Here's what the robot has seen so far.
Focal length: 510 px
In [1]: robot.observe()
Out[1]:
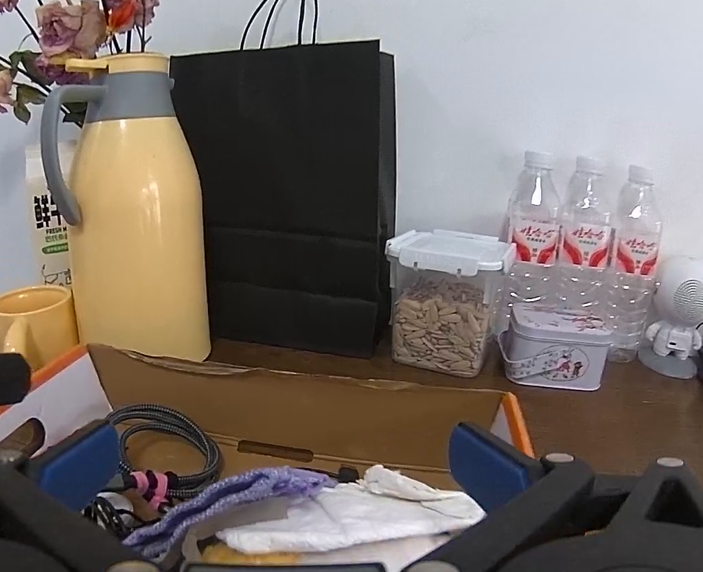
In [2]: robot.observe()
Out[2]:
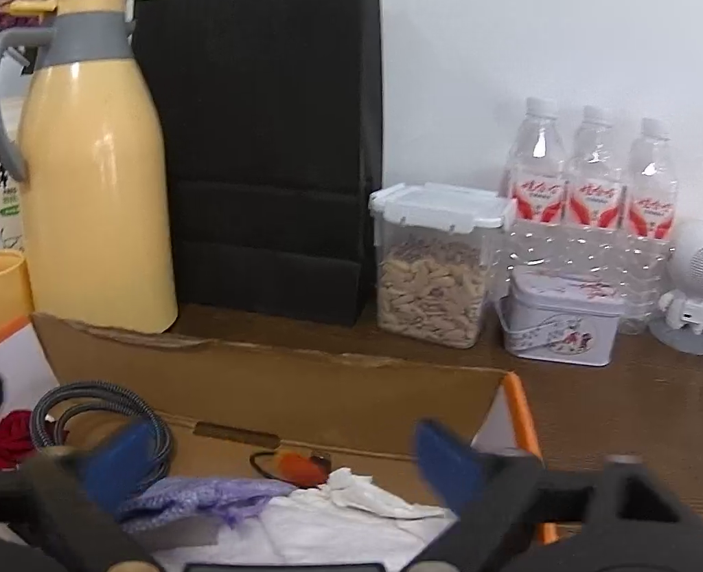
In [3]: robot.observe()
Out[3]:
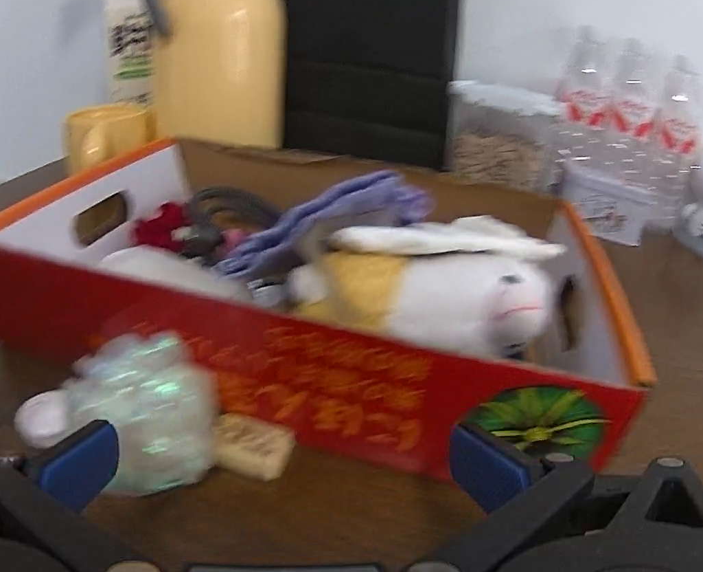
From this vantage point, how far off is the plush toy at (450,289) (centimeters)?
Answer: 21.5
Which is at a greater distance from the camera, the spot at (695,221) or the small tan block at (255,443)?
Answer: spot at (695,221)
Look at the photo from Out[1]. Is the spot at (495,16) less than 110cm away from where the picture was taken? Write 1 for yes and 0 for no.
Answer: 1
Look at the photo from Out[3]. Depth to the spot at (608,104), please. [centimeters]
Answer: 53.1
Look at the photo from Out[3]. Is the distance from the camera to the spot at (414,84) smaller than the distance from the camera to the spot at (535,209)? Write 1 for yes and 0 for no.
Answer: 0
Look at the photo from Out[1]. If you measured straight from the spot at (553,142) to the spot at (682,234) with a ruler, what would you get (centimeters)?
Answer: 20.3
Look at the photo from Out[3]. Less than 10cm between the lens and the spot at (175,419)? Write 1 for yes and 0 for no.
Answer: 0
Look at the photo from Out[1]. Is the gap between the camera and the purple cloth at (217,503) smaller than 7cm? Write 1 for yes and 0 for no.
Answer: 0
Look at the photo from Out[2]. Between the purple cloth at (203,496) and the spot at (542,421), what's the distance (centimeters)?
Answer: 28.7
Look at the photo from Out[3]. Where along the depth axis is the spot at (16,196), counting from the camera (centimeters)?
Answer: 46.1
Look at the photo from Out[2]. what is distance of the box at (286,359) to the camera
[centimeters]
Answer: 29.6
